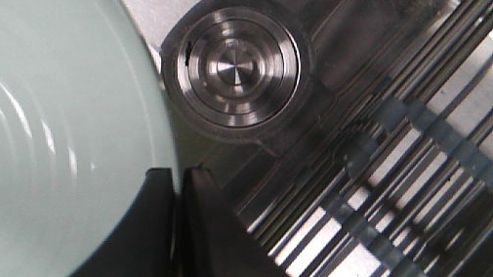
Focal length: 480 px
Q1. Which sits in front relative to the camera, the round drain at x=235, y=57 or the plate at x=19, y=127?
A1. plate

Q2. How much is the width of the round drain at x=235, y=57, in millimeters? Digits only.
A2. 130

